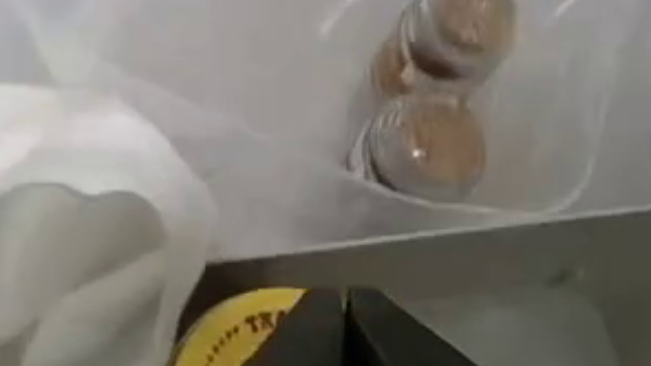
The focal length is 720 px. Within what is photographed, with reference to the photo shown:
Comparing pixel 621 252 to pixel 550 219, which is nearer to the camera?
pixel 550 219

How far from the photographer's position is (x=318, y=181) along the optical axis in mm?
290

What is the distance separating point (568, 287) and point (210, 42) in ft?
0.581

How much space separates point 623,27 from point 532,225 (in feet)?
0.600

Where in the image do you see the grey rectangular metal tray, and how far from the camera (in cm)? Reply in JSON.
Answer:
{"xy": [566, 245], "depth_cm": 24.2}

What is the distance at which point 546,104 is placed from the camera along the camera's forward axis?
32.7 cm

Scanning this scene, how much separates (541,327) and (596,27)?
151mm

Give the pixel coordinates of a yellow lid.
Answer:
[206, 353]

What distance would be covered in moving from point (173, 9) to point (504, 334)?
0.625 ft

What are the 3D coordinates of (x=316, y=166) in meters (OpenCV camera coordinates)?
(-0.004, -0.007, 0.292)

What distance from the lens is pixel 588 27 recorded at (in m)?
0.348

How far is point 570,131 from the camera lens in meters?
0.326

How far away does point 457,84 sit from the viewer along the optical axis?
0.852 ft

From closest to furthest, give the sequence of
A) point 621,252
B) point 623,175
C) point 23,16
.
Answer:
point 621,252 < point 23,16 < point 623,175

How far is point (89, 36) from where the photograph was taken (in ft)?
0.948

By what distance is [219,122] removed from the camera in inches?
11.38

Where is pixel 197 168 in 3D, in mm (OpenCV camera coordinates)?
(-51, -6, 279)

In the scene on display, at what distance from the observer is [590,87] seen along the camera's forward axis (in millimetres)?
337

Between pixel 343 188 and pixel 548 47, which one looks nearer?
pixel 343 188
